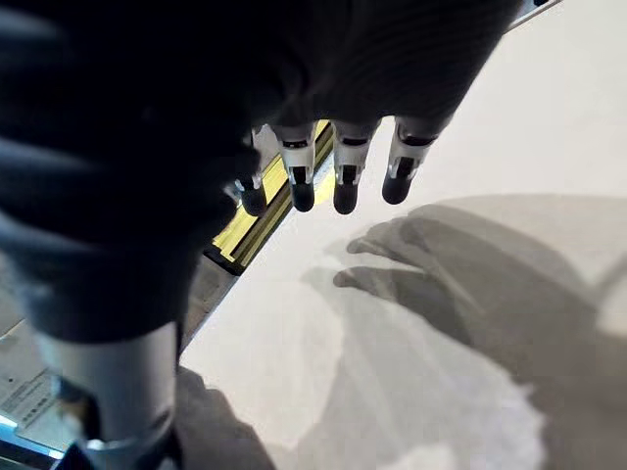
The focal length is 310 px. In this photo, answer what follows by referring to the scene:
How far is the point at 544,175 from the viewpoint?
0.14m

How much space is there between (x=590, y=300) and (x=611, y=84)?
117 mm

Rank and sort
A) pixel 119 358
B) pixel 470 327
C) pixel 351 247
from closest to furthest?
pixel 119 358, pixel 470 327, pixel 351 247

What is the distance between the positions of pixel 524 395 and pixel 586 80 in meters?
0.16

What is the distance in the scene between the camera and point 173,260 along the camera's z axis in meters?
0.06

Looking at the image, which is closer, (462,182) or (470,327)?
(470,327)

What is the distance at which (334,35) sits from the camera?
62mm

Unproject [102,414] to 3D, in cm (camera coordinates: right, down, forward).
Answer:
(-4.1, 3.5, 6.5)

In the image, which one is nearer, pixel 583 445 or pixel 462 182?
pixel 583 445

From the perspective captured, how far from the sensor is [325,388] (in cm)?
14.3

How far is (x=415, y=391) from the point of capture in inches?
4.49

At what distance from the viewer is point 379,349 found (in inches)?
5.42

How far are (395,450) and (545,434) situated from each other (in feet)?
0.14

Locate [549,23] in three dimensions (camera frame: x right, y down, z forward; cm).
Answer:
(18.2, -16.6, 22.2)

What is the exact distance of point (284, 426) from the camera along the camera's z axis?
14.4 cm

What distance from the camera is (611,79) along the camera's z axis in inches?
5.61

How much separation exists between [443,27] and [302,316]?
0.524 ft

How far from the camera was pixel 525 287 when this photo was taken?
0.11 metres

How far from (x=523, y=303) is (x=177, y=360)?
0.11 metres

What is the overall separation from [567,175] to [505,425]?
10.5cm

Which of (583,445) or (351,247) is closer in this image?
(583,445)

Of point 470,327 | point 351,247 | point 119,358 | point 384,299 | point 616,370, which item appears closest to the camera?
point 119,358

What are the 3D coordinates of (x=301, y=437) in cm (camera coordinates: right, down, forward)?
(0.1, 8.1, 13.4)
